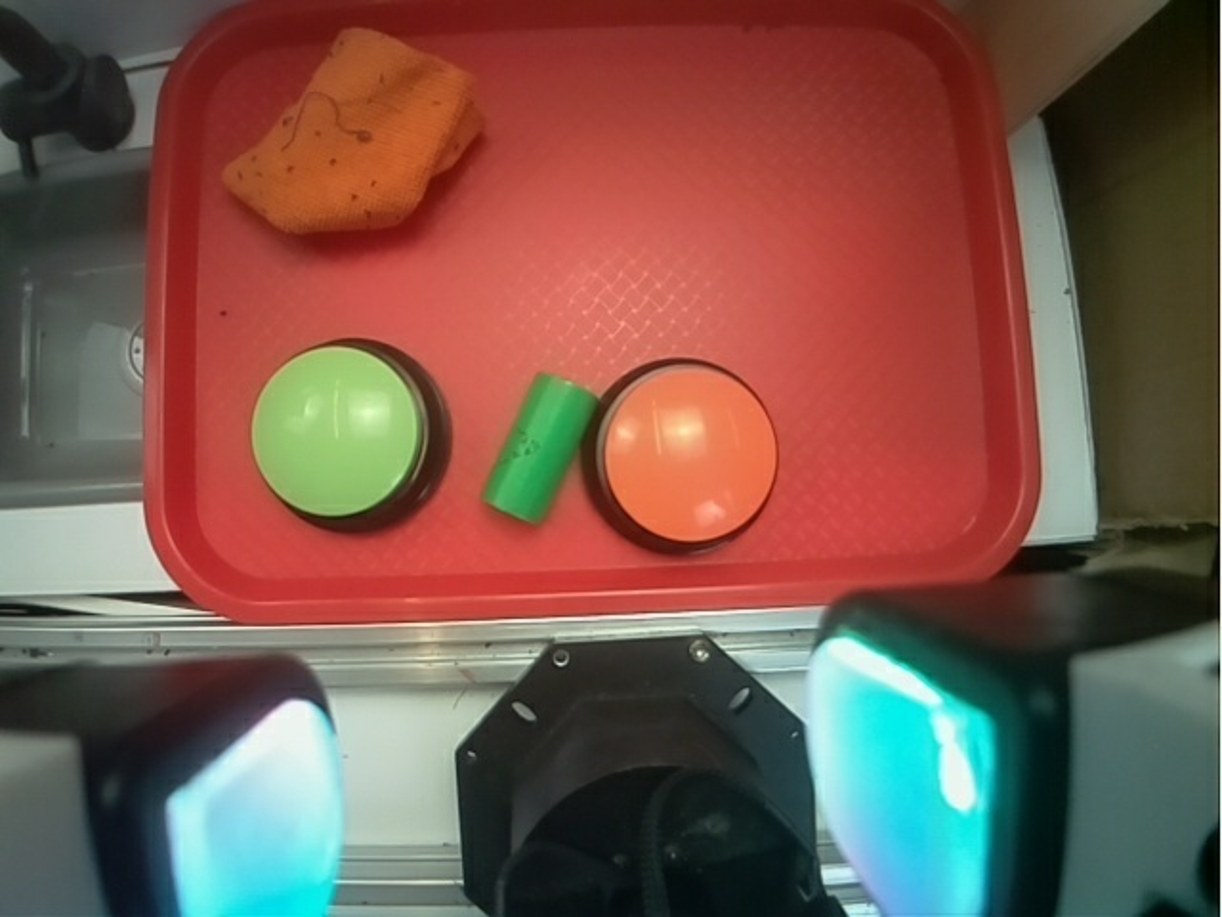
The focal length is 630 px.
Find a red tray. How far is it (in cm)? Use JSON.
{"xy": [590, 79], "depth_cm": 29.9}
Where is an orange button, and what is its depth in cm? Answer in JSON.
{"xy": [688, 453], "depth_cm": 25.6}
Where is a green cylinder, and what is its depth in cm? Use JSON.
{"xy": [537, 446], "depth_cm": 26.1}
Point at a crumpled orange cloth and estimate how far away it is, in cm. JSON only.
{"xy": [354, 132], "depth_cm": 25.9}
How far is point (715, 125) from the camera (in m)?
0.299
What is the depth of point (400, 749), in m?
0.279
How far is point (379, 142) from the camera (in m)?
0.260
